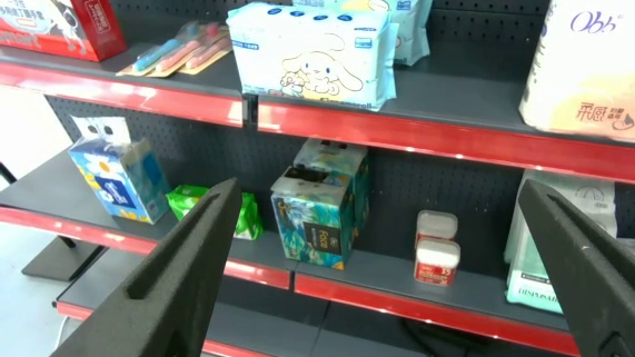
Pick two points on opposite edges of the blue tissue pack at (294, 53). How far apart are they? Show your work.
Real size ≈ 20.5 cm
Endpoints: (233, 49), (392, 62)
Size in pixels = √((392 − 233)² + (62 − 49)²) = 160 px
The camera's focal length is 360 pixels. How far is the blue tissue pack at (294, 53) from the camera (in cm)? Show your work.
Distance from the camera = focal length × real size ÷ size in pixels = 360 × 20.5 ÷ 160 = 46.1 cm
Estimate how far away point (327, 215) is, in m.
0.664
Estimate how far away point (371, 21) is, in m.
0.431
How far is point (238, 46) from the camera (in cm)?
46.0
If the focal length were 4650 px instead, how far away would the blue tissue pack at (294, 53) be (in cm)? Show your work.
Distance from the camera = focal length × real size ÷ size in pixels = 4650 × 20.5 ÷ 160 = 595.8 cm
